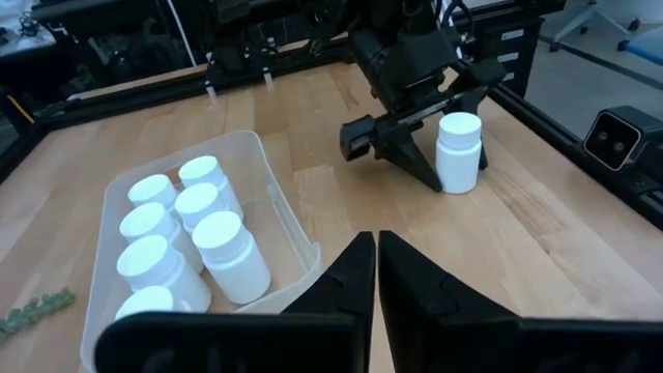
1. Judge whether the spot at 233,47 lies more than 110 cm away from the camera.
no
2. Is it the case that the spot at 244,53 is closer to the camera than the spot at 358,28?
no
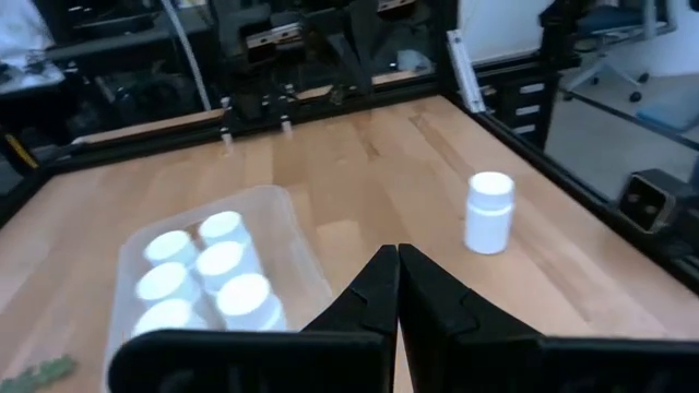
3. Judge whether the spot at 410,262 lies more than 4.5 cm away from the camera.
yes
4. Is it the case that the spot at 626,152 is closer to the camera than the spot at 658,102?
yes
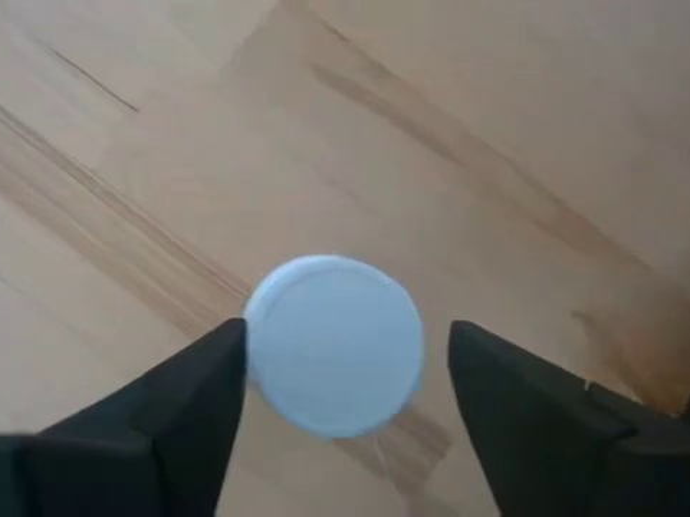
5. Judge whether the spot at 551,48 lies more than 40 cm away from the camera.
no
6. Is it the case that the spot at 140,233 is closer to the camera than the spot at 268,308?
no
